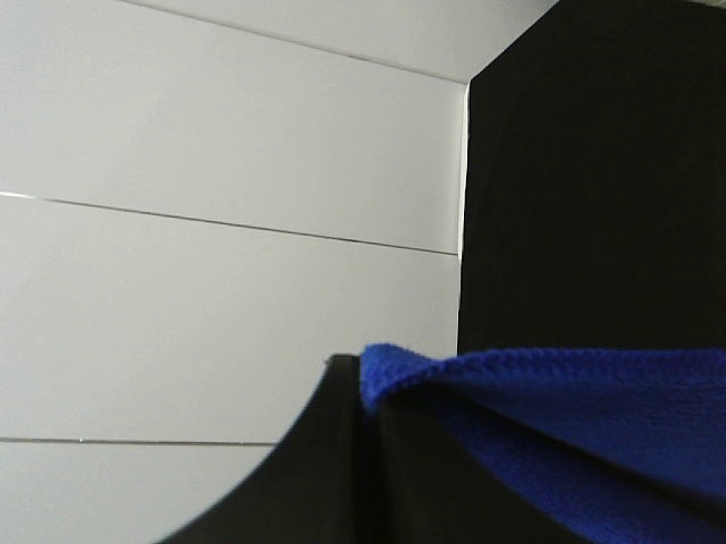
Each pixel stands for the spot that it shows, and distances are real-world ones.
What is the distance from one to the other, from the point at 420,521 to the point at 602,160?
2.804 ft

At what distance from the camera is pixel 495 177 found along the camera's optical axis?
3.682 feet

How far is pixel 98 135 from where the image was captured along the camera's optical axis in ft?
3.38

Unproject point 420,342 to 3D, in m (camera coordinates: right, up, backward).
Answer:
(0.126, -0.203, -1.186)

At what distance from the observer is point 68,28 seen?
3.405ft

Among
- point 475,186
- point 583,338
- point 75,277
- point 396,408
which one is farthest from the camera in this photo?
point 475,186

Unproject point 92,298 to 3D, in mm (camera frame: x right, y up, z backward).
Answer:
(-468, -90, -983)

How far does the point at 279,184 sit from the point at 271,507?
3.591 feet

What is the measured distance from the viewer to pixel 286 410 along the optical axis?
1064mm

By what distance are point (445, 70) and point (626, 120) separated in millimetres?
602

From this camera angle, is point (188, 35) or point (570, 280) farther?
point (188, 35)

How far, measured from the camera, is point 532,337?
94.5 centimetres

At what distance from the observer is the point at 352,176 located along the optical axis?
3.922 ft

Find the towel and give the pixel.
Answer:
(567, 421)

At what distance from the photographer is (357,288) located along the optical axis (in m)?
1.16

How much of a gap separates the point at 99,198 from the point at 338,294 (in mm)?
480

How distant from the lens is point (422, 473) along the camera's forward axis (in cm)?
7.4

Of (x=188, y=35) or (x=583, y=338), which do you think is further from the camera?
(x=188, y=35)
